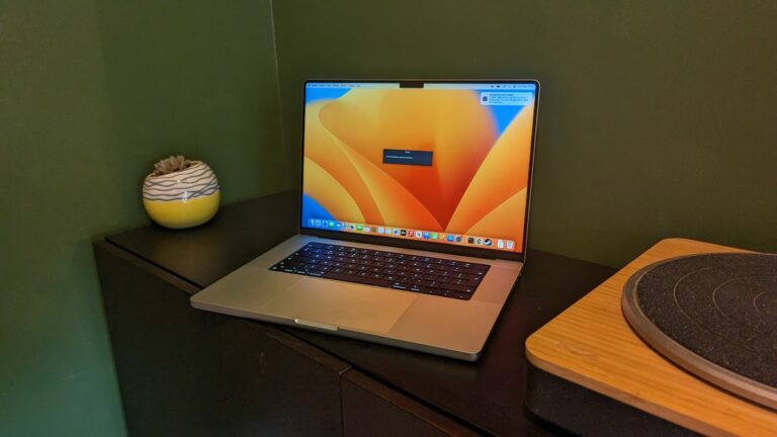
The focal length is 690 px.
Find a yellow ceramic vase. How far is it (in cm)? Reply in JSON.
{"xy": [182, 196], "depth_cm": 108.4}
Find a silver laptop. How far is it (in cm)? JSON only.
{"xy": [401, 216], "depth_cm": 97.8}
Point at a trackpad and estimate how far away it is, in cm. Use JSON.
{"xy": [342, 304], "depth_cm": 80.6}
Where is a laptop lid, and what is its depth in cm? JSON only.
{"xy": [421, 163], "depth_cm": 96.3}
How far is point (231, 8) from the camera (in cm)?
121.2
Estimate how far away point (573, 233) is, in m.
0.99
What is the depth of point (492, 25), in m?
0.99
